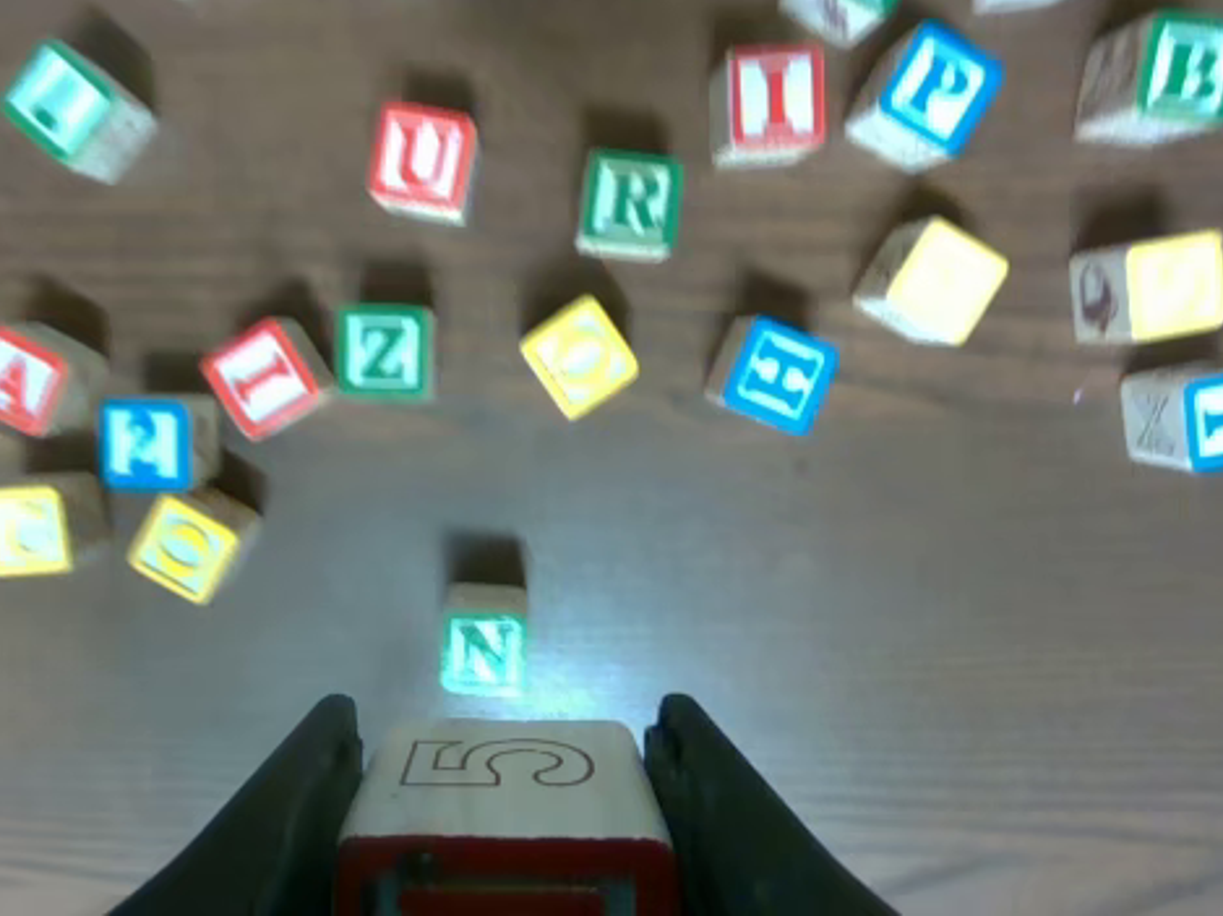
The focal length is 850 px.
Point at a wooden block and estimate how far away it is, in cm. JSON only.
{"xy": [934, 277], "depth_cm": 27.3}
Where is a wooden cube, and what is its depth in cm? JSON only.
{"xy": [1166, 66], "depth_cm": 26.2}
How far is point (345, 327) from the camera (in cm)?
28.1
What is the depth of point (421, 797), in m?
0.078
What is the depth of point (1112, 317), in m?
0.282
